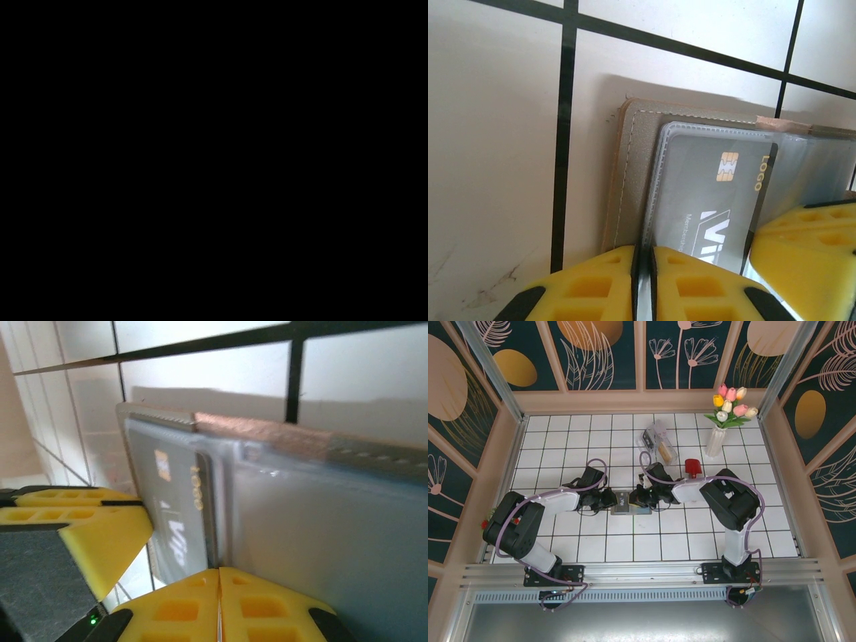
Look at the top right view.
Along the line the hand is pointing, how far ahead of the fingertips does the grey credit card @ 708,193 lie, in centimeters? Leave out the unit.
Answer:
1.4
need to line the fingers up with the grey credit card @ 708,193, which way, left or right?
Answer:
right
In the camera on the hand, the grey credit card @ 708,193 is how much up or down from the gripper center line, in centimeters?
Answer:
1.8 up
